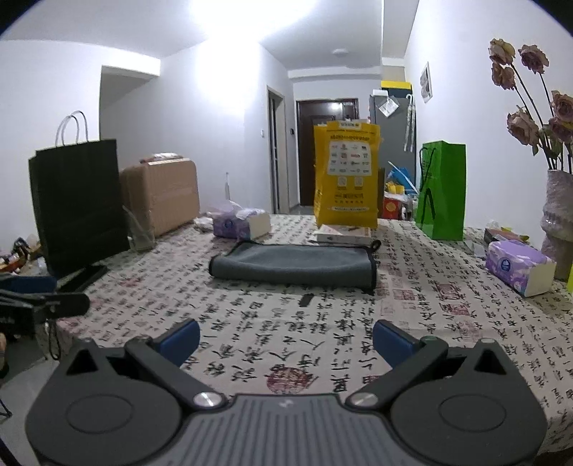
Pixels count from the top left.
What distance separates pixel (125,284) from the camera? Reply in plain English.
From the viewpoint of this photo, pixel (125,284) is 46.4 centimetres away.
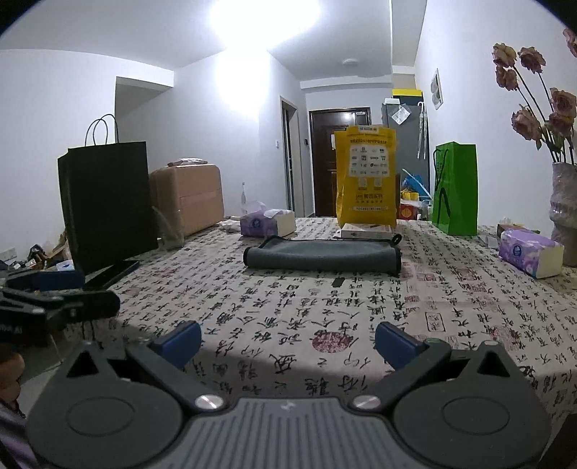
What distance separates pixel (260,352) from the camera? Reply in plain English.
From the viewpoint of this photo, pixel (260,352) is 27.1 centimetres away.
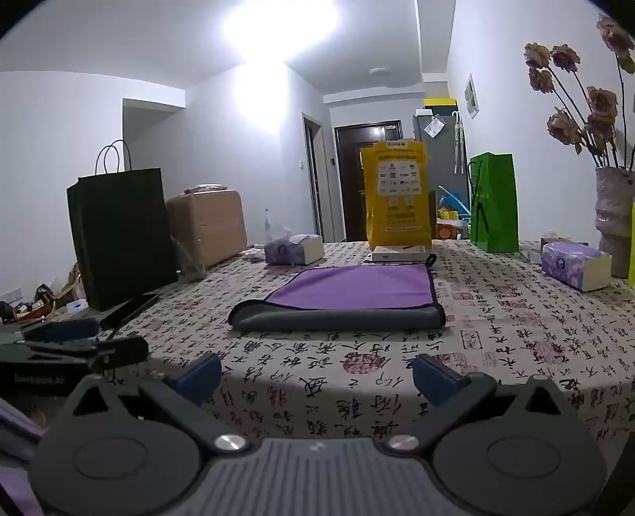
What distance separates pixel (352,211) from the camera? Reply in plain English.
From the viewpoint of this photo, pixel (352,211) is 510.8 centimetres away.
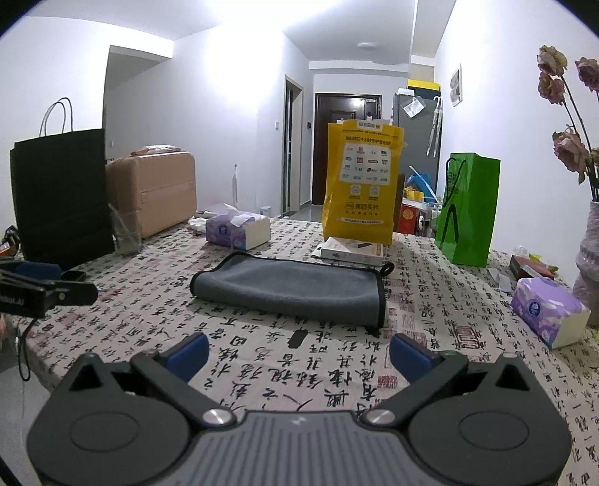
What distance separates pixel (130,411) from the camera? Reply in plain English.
From the viewpoint of this photo, pixel (130,411) is 5.0 centimetres away.
